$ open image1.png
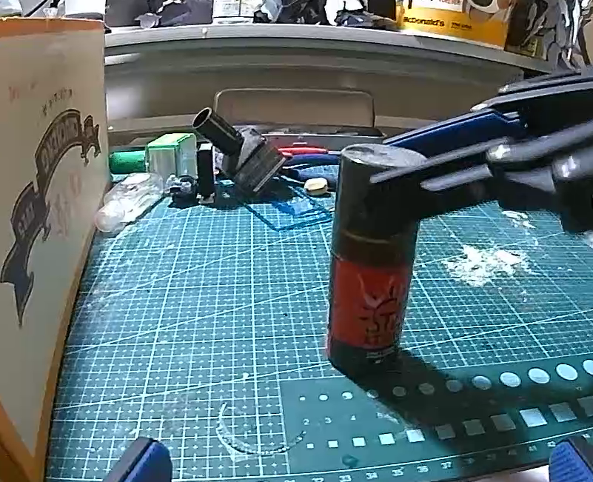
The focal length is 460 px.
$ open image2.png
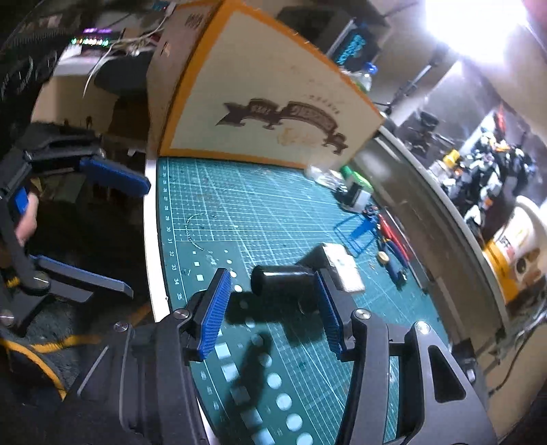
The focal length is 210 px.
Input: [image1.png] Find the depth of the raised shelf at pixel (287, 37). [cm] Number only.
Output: 47
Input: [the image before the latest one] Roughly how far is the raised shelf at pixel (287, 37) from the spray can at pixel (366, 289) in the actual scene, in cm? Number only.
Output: 39
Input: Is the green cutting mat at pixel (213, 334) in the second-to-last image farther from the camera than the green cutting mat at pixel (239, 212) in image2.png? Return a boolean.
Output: true
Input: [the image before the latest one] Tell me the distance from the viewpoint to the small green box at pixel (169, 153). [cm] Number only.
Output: 37
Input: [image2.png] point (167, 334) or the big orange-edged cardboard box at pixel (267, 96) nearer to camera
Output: point (167, 334)
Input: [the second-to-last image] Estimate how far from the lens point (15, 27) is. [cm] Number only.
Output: 15
